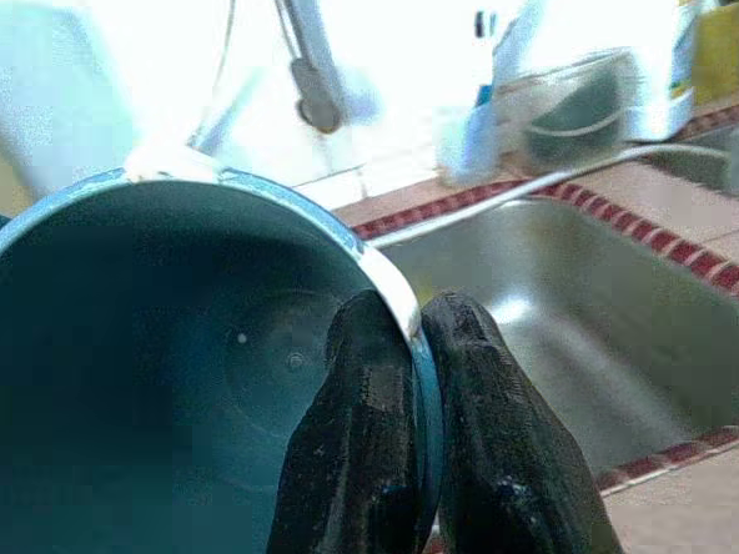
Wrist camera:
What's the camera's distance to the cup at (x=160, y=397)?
13.2 centimetres
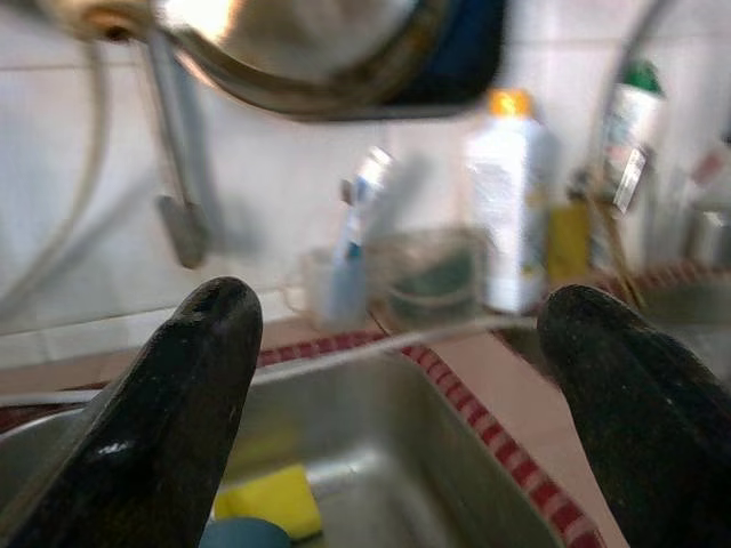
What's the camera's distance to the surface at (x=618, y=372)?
7.4 centimetres
